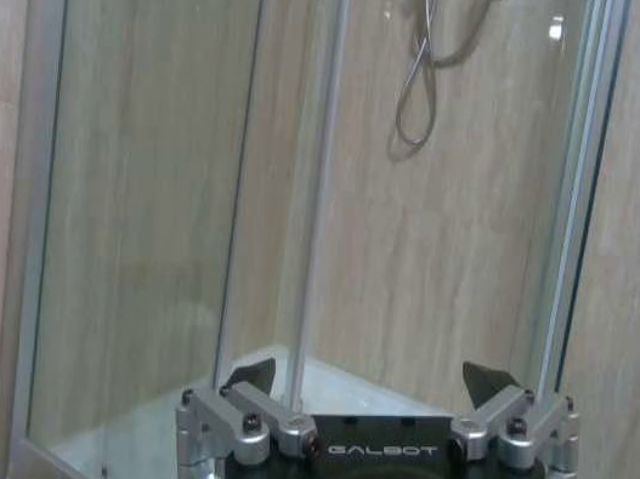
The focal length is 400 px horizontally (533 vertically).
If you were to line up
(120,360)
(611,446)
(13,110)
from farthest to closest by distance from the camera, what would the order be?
(611,446) → (120,360) → (13,110)

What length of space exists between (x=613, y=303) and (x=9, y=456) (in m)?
1.287

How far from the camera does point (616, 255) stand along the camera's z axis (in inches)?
38.27

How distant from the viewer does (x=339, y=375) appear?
1.258 meters

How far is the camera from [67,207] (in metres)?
0.641

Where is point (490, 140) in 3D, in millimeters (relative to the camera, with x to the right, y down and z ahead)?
(480, -211, 1088)

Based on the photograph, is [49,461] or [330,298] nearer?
[49,461]

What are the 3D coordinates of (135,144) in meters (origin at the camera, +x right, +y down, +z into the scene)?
(-0.331, -0.128, 0.747)

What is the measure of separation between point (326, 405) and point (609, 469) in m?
0.757

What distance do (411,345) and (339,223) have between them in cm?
35.5

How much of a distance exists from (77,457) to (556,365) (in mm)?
835

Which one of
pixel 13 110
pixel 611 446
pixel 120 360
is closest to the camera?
pixel 13 110

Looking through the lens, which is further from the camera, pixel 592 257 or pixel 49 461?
pixel 592 257

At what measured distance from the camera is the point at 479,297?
1.096 m

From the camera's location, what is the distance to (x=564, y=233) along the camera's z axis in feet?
2.284

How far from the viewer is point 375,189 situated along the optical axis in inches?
47.71

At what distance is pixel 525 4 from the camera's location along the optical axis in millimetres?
1058

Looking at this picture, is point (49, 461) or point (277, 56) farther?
point (277, 56)

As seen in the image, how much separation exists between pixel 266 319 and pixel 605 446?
39.01 inches

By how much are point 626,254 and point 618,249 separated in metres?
0.019

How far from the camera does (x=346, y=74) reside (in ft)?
3.886

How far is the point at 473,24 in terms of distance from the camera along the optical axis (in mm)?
1109

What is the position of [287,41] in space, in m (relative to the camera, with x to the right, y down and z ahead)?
(-0.093, -0.436, 1.179)
